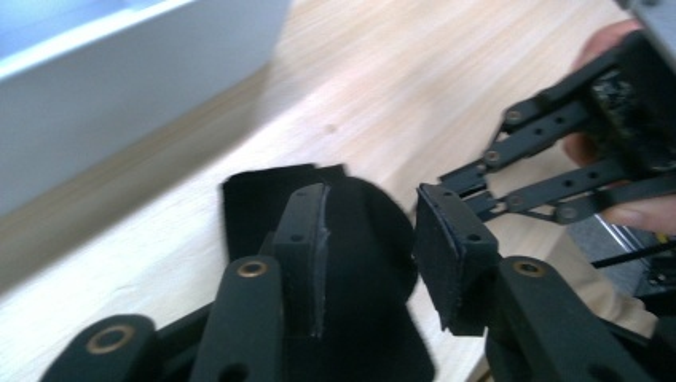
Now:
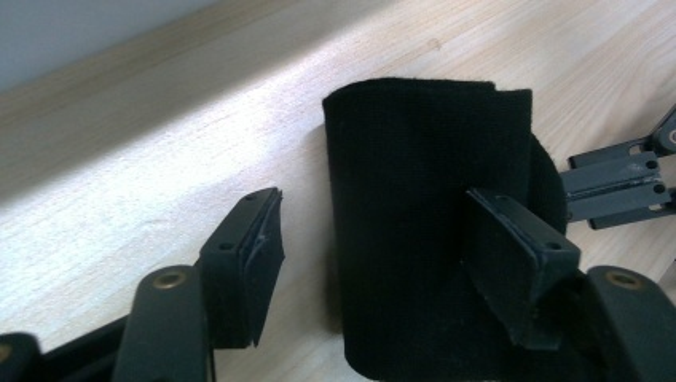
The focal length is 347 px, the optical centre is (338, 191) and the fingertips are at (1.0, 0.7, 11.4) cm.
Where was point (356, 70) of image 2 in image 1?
[271, 157]
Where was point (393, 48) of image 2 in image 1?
[298, 136]
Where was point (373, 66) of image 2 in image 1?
[284, 151]
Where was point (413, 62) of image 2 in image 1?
[315, 145]
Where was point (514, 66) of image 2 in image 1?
[395, 135]
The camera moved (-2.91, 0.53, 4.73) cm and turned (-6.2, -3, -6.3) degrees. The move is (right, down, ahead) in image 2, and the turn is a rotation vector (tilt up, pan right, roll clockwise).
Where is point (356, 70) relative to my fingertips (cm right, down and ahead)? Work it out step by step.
In image 1: (271, 157)
Lens distortion: small
Without the rotation = (271, 157) rotated by (6.2, 3, 6.3) degrees = (295, 113)
Disparity in x = 295 - 356 = -61 px
Pixels from centre = 295 - 338 = -43 px
Depth = (focal length · move right - pixels from centre · move ahead) / disparity = (347 · (-2.91) - (-43) · 4.73) / (-61) = (-1009.77 - (-203.39)) / (-61) = -806.38 / (-61) = 13.2 cm
Right of the camera = (x - centre x) · depth / focal length = (356 - 338) · 13.2 / 347 = 0.7 cm
Down from the camera = (y - centre y) · depth / focal length = (70 - 191) · 13.2 / 347 = -4.6 cm
From the fingertips = (right, down, depth) - fingertips = (0.7, -4.6, 13.2) - (1.0, 0.7, 11.4) = (-0.3, -5.3, 1.8) cm
Is that point where the fingertips would close? no
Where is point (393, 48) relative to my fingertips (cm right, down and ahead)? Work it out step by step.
In image 1: (298, 136)
Lens distortion: small
Without the rotation = (298, 136) rotated by (6.2, 3, 6.3) degrees = (324, 94)
Disparity in x = 324 - 393 = -69 px
Pixels from centre = 324 - 338 = -14 px
Depth = (focal length · move right - pixels from centre · move ahead) / disparity = (347 · (-2.91) - (-14) · 4.73) / (-69) = (-1009.77 - (-66.22)) / (-69) = -943.55 / (-69) = 13.7 cm
Right of the camera = (x - centre x) · depth / focal length = (393 - 338) · 13.7 / 347 = 2.2 cm
Down from the camera = (y - centre y) · depth / focal length = (48 - 191) · 13.7 / 347 = -5.6 cm
From the fingertips = (right, down, depth) - fingertips = (2.2, -5.6, 13.7) - (1.0, 0.7, 11.4) = (1.2, -6.3, 2.3) cm
Is that point where the fingertips would close? no
